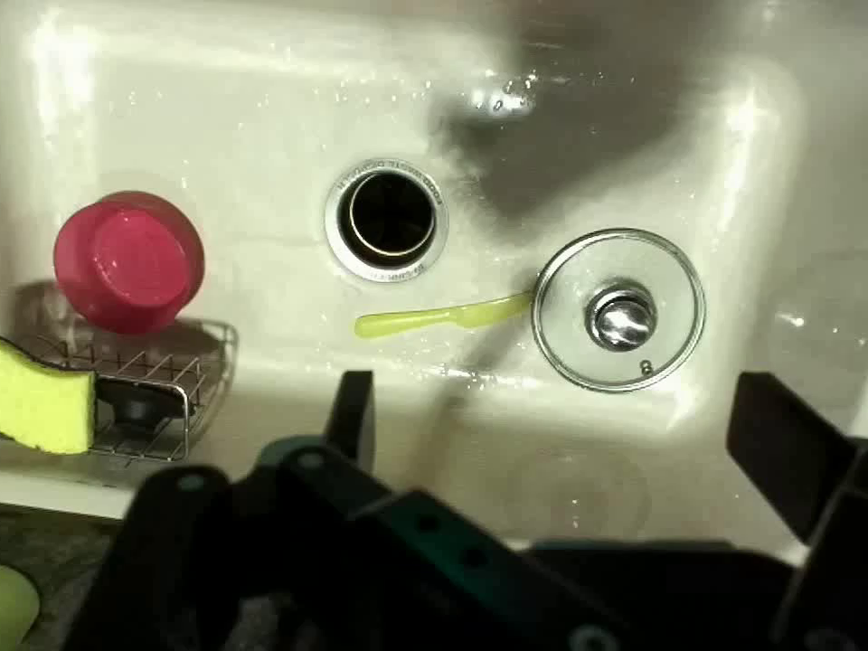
Input: With the gripper camera view in mind, would the drain seen at (386, 218) be narrower than 5 centimeters? Yes or no?
Output: No
Input: left or right: which way does the pink bowl seen at (128, 250) go to reach the drain seen at (386, 218)?
Output: Right
Input: At a 20 centimeters opening, is the pink bowl seen at (128, 250) narrow enough for the gripper fingers? Yes or no?
Output: Yes
